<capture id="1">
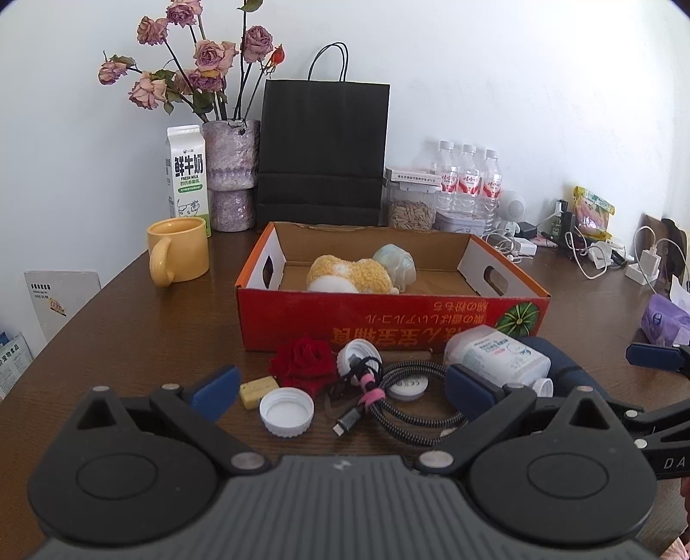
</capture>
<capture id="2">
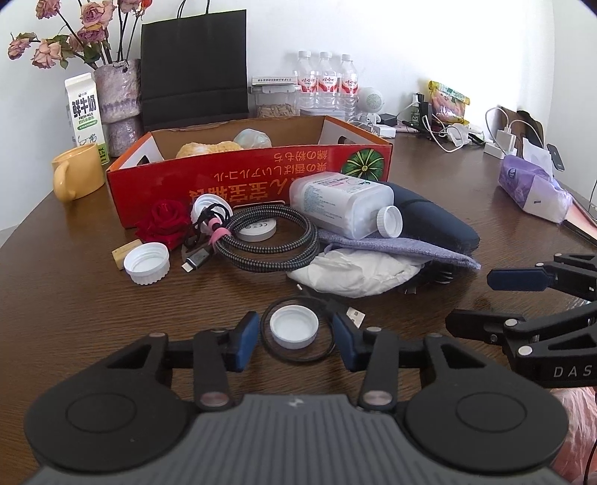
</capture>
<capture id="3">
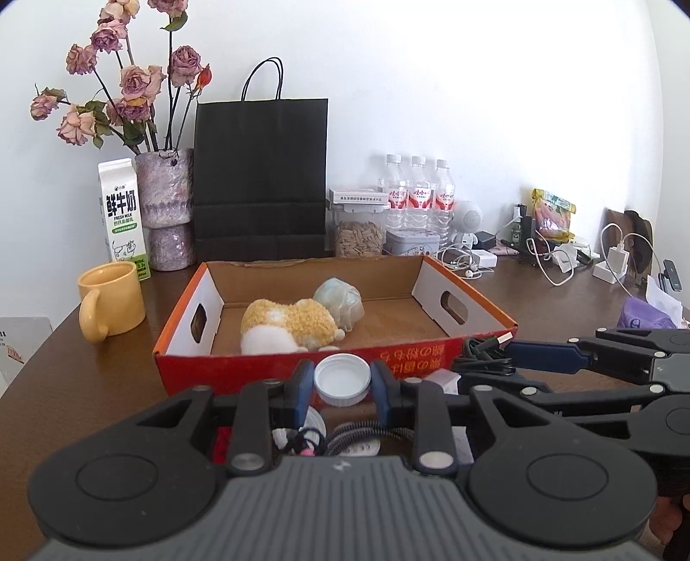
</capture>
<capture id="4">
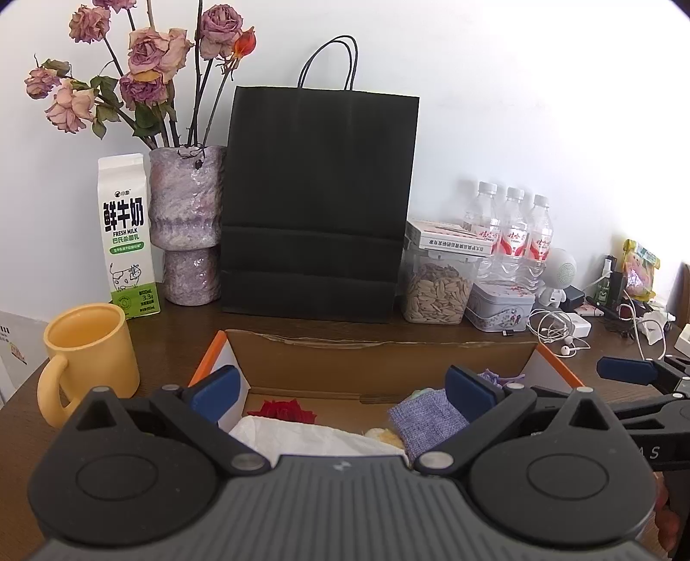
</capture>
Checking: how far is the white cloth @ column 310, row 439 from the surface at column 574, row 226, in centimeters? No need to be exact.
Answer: 68
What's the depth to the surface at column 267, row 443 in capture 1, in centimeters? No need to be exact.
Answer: 21
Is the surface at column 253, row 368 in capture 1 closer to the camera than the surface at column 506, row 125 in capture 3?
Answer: Yes
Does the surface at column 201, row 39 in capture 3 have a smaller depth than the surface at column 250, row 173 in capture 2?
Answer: No
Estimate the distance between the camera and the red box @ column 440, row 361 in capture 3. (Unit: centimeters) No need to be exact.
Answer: 27
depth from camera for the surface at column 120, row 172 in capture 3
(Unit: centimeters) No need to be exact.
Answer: 45
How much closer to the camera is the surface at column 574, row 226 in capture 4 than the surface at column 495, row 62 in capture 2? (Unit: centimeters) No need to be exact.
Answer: 18
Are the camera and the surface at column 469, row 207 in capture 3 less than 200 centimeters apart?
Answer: Yes
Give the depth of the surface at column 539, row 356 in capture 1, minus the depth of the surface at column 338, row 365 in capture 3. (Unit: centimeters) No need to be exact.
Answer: 9
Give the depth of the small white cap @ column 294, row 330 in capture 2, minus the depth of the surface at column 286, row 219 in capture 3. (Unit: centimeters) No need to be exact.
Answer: -43
